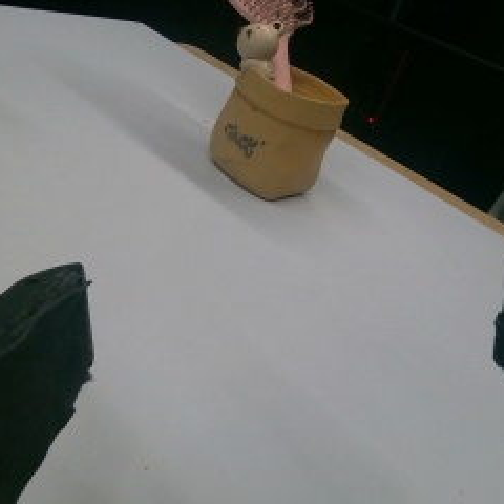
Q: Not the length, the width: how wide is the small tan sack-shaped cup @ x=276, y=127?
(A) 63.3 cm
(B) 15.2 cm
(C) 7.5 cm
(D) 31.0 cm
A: (C)
